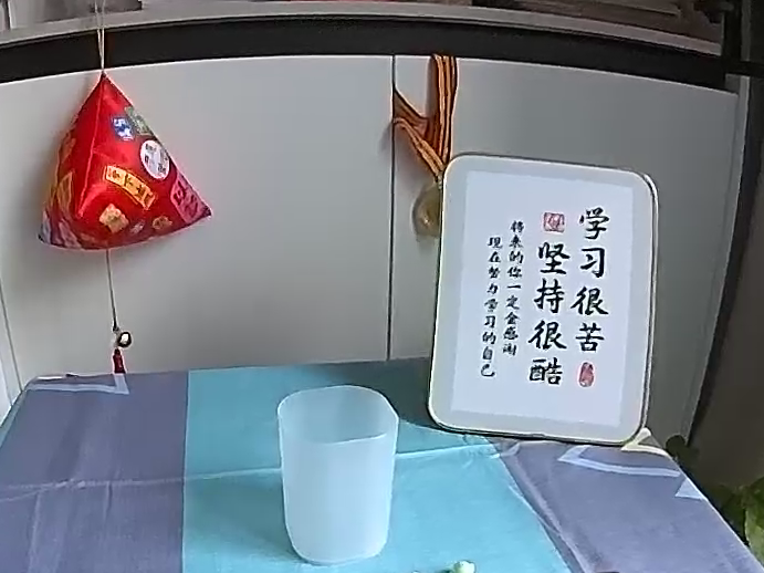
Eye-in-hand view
Input: The frosted translucent cup is smaller than the framed sign in real life: true or false?
(A) false (B) true
Output: (B) true
Input: Would the framed sign slide through a gap that the frosted translucent cup only barely fits through?
(A) no (B) yes
Output: (A) no
Input: With y measured upward from the image's bottom edge, which of the framed sign or the frosted translucent cup comes first when sorting by y ascending?
(A) the framed sign (B) the frosted translucent cup
Output: (B) the frosted translucent cup
Input: Which is horizontally closer to the image's left edge, the red pouch or the frosted translucent cup?
(A) the frosted translucent cup (B) the red pouch
Output: (B) the red pouch
Input: If the arm must stay on the far side of the frosted translucent cup from the framed sign, which side of the frosted translucent cup should it be on, left or right?
(A) left (B) right
Output: (A) left
Input: With y measured downward from the top of the image, whose center has the higher y number, the frosted translucent cup or the framed sign?
(A) the framed sign (B) the frosted translucent cup
Output: (B) the frosted translucent cup
